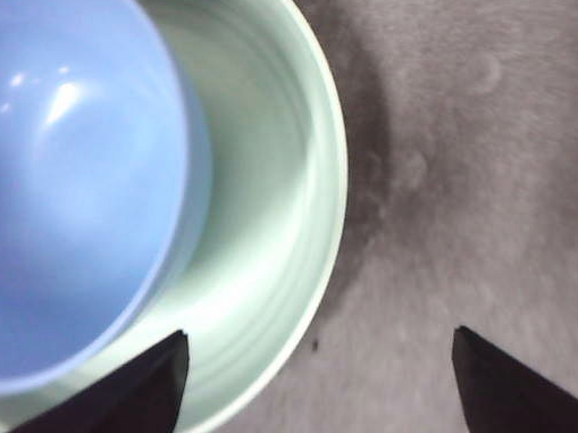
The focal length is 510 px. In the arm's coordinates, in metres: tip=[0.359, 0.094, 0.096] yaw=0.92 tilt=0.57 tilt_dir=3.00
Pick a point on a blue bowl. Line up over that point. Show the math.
Blue bowl: at (80, 150)
Where the gripper would land: (378, 324)
Offset right in the image ≈ -0.126 m
Offset up in the image ≈ 0.070 m
Image right, in the arm's axes = (cos(yaw), sin(yaw)) = (cos(0.92), sin(0.92)) = (0.606, 0.796)
Image up, in the arm's axes = (-sin(yaw), cos(yaw)) = (-0.796, 0.606)
Move = offset right × image right + offset up × image up = -0.126 × (0.606, 0.796) + 0.070 × (-0.796, 0.606) = (-0.132, -0.058) m
Target = tip + move = (0.359, 0.094) + (-0.132, -0.058) = (0.227, 0.036) m
Length of the move = √((-0.132)² + (-0.058)²) = 0.144 m
Already lined up (within 0.02 m)? 0.144 ≥ 0.02, so no
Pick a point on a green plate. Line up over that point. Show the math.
Green plate: at (246, 298)
Where the gripper would land: (378, 324)
Offset right in the image ≈ -0.051 m
Offset up in the image ≈ 0.009 m
Image right, in the arm's axes = (cos(yaw), sin(yaw)) = (cos(0.92), sin(0.92)) = (0.606, 0.796)
Image up, in the arm's axes = (-sin(yaw), cos(yaw)) = (-0.796, 0.606)
Move = offset right × image right + offset up × image up = -0.051 × (0.606, 0.796) + 0.009 × (-0.796, 0.606) = (-0.038, -0.035) m
Target = tip + move = (0.359, 0.094) + (-0.038, -0.035) = (0.321, 0.059) m
Length of the move = √((-0.038)² + (-0.035)²) = 0.052 m
Already lined up (within 0.02 m)? 0.052 ≥ 0.02, so no
